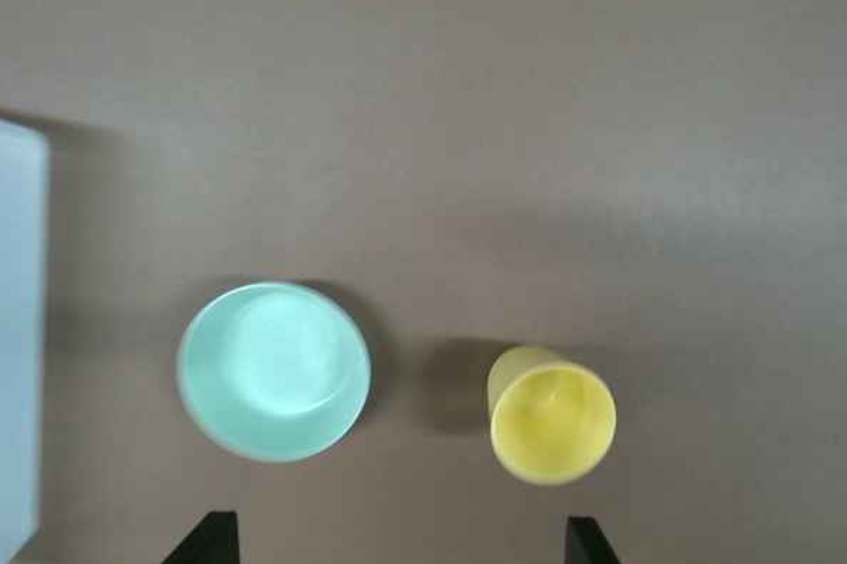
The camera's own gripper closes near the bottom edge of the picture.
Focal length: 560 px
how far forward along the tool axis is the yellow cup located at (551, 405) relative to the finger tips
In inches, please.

9.7

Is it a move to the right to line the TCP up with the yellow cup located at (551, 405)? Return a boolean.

true

